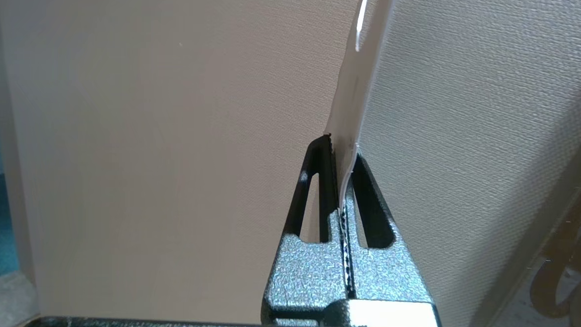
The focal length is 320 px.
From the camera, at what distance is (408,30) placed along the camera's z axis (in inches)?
6.01

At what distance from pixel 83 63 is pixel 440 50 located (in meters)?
0.394

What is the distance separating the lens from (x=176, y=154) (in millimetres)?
291

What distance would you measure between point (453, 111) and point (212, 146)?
6.99 inches

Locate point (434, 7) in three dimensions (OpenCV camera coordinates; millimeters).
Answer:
(66, -71, 145)

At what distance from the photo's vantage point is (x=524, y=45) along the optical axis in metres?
0.127

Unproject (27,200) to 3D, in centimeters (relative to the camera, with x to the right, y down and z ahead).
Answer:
(-58.3, 8.2, 73.6)

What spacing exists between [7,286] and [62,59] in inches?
39.73

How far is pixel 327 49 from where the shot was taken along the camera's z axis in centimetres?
18.0

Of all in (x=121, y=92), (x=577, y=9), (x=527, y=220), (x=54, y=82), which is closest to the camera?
(x=577, y=9)

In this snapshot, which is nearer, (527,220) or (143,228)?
(527,220)

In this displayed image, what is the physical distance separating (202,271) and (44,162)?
0.445 meters

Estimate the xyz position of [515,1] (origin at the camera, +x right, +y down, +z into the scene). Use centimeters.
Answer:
(9.1, -6.6, 12.7)

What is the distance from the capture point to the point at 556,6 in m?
0.119

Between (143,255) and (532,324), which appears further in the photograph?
(143,255)

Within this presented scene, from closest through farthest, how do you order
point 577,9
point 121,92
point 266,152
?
1. point 577,9
2. point 266,152
3. point 121,92

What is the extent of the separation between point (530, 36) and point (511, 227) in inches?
3.23

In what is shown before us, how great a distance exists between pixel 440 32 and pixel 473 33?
13mm

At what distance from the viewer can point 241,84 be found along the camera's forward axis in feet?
0.737

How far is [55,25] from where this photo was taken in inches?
16.34

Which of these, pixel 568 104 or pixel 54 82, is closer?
pixel 568 104

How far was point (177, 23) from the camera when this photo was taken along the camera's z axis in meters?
0.252

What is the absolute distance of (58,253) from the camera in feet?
2.114
